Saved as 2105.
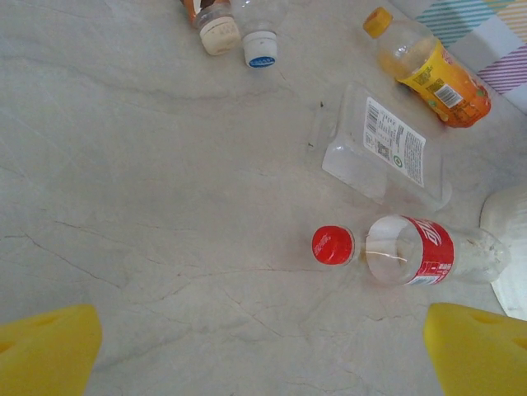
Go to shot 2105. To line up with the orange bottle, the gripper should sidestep right.
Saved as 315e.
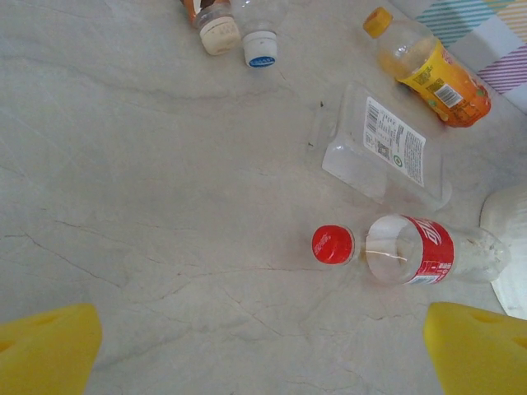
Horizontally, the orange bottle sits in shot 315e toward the right.
